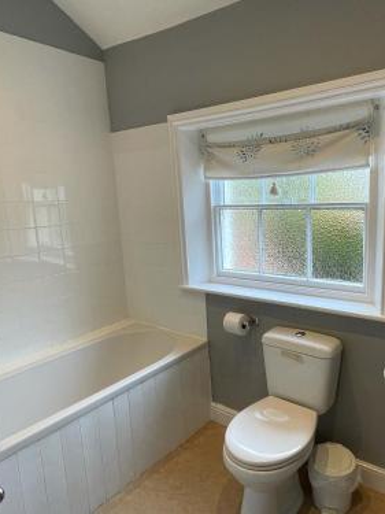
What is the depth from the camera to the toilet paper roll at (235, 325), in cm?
207.0
